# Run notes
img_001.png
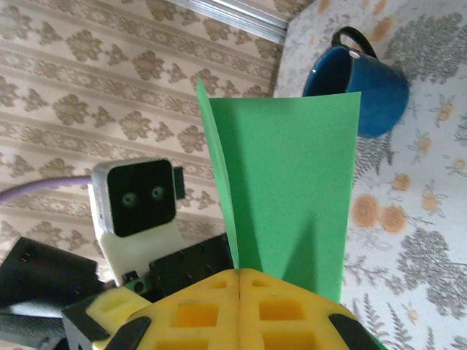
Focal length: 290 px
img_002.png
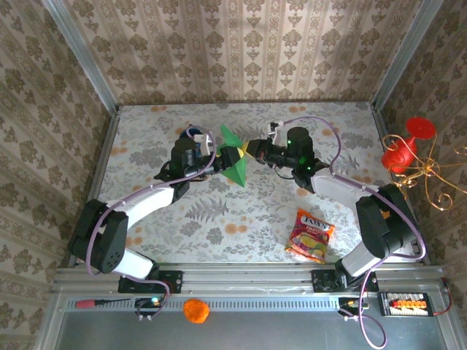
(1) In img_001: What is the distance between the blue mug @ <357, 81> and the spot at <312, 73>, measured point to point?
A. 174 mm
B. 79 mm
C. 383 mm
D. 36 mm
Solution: B
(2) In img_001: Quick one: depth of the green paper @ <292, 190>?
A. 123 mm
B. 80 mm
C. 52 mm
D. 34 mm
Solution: A
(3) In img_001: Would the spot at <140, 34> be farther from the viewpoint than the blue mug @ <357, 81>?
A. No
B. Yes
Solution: B
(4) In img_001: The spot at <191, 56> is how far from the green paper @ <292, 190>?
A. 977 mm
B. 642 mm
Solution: B
